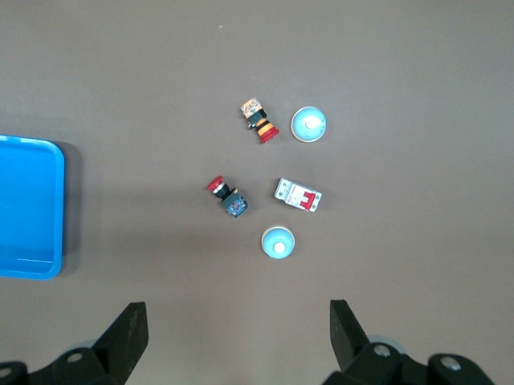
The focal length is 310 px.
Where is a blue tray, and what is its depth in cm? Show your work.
Location: (30, 162)
Edges: (32, 139), (32, 278)
Apparent size = 278 − 139 = 139 px
Actual size ≈ 26.0 cm
Distance = focal length × actual size / apparent size = 310 × 26.0 / 139 = 58.0 cm
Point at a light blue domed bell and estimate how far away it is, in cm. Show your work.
Location: (307, 122)
Edges: (291, 124), (325, 124)
Apparent size = 325 − 291 = 34 px
Actual size ≈ 5.9 cm
Distance = focal length × actual size / apparent size = 310 × 5.9 / 34 = 53.8 cm
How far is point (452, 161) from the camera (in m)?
0.59
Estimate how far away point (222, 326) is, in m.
0.64
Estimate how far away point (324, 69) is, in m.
0.56
